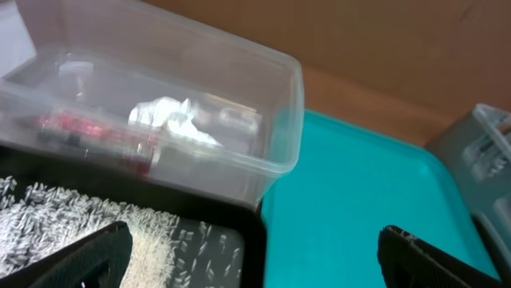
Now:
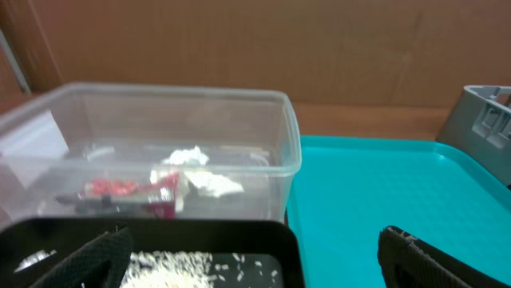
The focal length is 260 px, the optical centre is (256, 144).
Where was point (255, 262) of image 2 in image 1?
[221, 236]
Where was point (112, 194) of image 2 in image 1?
[81, 136]
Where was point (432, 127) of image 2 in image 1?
[426, 132]
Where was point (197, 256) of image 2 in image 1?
[164, 216]
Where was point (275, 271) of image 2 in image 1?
[238, 249]
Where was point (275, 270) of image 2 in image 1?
[238, 248]
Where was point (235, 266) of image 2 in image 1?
[201, 235]
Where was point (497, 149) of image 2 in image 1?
[478, 179]
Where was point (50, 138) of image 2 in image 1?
[13, 36]
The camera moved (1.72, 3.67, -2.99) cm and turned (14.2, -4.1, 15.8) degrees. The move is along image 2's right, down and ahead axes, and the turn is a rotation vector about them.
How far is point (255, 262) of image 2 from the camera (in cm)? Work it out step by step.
Match in image 1: (221, 236)
Lens distortion: small
With the camera's turn undone = (221, 236) rotated by (-14.2, 4.1, -15.8) degrees = (276, 321)
Shift in y = 321 - 262 = 59 px
Pixels from centre = 321 - 144 = 177 px
Depth = (focal length * move down - pixels from centre * move ahead) / shift = (260 * 3.67 - 177 * (-2.99)) / 59 = (954.2 - (-529.23)) / 59 = 1483.43 / 59 = 25.1 cm
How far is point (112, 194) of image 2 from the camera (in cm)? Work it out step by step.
Match in image 1: (81, 136)
Lens distortion: small
With the camera's turn undone = (81, 136) rotated by (-14.2, 4.1, -15.8) degrees = (113, 246)
Shift in y = 246 - 194 = 52 px
Pixels from centre = 246 - 144 = 102 px
Depth = (focal length * move down - pixels from centre * move ahead) / shift = (260 * 3.67 - 102 * (-2.99)) / 52 = (954.2 - (-304.98)) / 52 = 1259.18 / 52 = 24.2 cm
